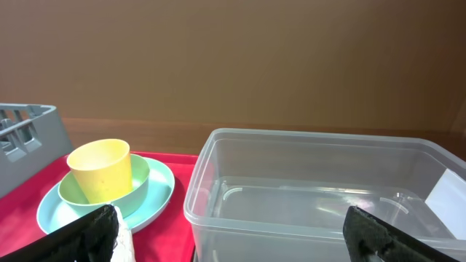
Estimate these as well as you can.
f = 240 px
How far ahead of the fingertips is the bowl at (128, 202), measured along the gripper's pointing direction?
0.167 metres

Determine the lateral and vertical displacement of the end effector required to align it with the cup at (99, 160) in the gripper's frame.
Left: 0.179 metres, down: 0.098 metres

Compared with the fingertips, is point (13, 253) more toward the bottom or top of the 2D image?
Bottom

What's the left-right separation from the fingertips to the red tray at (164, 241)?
Left: 0.084 metres

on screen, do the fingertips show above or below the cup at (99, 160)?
Below

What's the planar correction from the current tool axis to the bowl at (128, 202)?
Left: 0.135 metres, down: 0.143 metres

